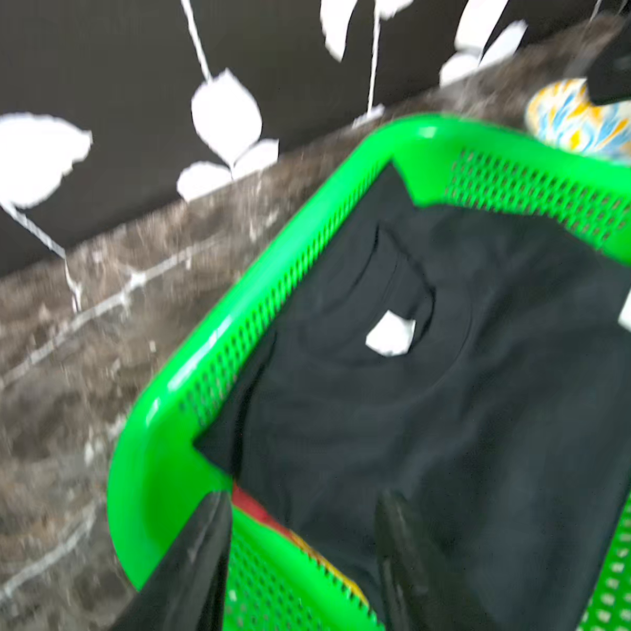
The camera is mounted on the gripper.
Operator: In 3D, how far are the fingertips from the basket at (427, 130) in mm?
Robot: ~283 mm.
Operator: Tell me how far the end effector's fingertips are from the red shirt at (250, 500). [mm]
Robot: ~165 mm.
